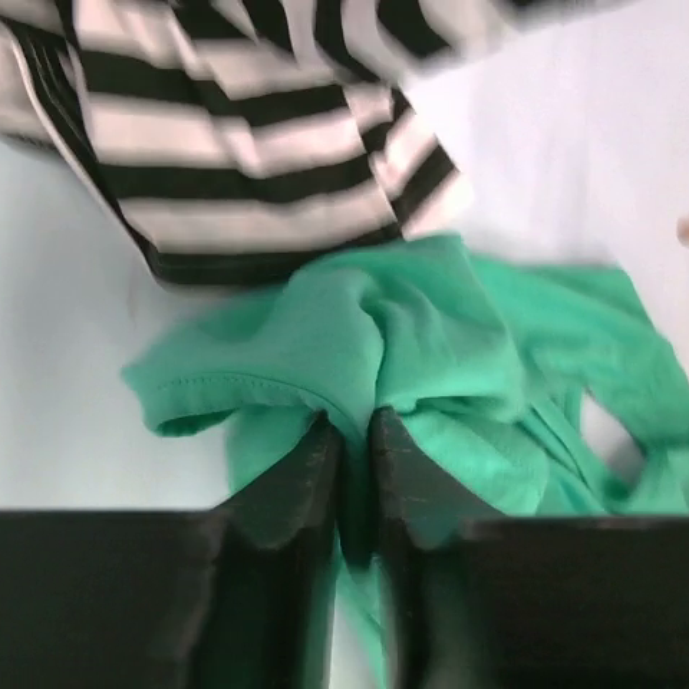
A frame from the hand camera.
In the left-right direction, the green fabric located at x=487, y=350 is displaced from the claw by 4.0 cm right.
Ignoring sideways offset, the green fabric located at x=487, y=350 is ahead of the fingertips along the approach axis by 2.7 cm.
